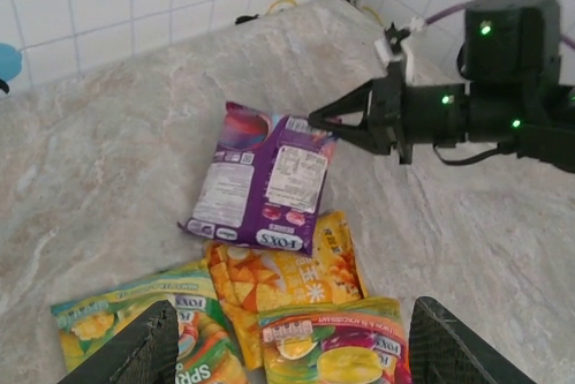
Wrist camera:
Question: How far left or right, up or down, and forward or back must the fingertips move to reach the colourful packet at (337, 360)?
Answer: Right: 3.8cm, down: 23.7cm and forward: 18.5cm

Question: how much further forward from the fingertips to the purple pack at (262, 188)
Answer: Around 30.9cm

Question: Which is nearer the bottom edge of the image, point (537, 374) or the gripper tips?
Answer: Point (537, 374)

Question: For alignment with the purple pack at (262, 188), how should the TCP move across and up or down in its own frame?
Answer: Left: 2.8cm and down: 14.7cm

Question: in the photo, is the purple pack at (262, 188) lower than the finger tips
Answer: No

